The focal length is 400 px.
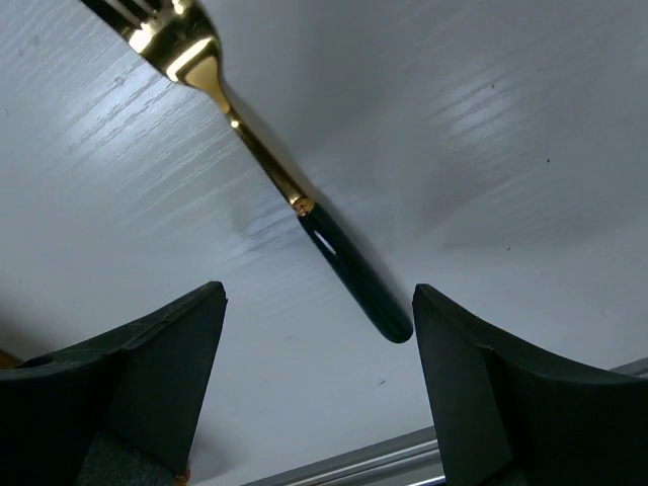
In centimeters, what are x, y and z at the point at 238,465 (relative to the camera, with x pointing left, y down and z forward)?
(6.8, 16.1, 28.2)

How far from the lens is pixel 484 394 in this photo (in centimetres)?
7.9

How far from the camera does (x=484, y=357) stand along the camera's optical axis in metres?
0.08

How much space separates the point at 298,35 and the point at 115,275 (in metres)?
0.13

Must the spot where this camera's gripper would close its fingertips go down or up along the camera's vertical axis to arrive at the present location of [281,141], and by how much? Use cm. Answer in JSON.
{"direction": "up", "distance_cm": 5.3}

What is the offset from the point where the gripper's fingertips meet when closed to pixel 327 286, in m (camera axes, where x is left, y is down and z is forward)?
(-0.003, 0.001, 0.028)

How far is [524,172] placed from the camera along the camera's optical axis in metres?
0.14

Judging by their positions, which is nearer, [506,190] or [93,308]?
[506,190]

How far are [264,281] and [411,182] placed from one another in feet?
0.25

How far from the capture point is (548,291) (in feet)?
0.60

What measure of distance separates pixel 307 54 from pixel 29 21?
0.261 ft

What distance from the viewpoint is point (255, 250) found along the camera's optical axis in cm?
16.4

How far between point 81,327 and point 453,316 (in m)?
0.18

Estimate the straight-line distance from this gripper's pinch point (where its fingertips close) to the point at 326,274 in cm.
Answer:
2.4

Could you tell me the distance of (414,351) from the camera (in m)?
0.21

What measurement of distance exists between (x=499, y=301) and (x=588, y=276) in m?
0.04

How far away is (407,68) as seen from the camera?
0.12 m

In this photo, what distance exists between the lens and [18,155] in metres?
0.14

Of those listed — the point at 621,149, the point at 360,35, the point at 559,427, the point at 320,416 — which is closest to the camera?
the point at 559,427

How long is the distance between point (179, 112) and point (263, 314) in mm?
98

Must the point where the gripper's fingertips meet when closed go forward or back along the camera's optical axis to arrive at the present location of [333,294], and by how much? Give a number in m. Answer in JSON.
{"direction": "forward", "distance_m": 0.031}

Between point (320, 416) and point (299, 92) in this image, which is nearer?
point (299, 92)

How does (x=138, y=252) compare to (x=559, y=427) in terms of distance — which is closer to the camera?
(x=559, y=427)

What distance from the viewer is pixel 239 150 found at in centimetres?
13.8

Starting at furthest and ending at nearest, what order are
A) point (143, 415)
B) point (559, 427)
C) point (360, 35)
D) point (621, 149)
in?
point (621, 149), point (360, 35), point (143, 415), point (559, 427)

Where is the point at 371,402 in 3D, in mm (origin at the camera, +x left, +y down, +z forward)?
(-23, 96, 235)

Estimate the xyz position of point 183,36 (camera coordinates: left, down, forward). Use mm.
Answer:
(44, -59, 115)
